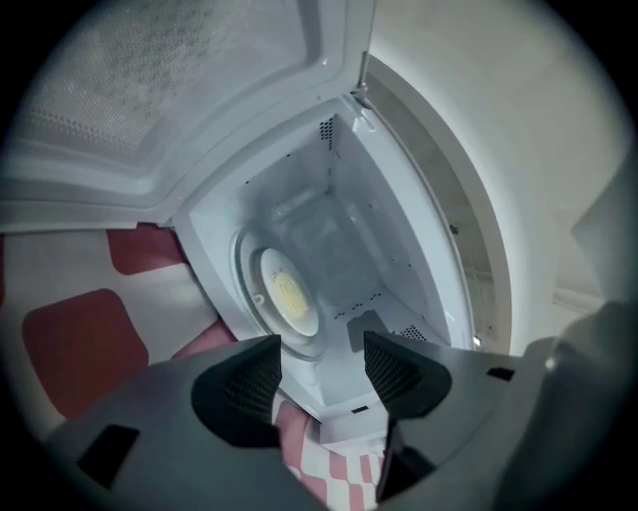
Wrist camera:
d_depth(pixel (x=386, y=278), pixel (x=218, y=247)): 19 cm.
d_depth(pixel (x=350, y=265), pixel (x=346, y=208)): 6 cm.
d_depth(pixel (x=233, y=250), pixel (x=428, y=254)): 5 cm.
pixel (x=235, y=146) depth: 10 cm.
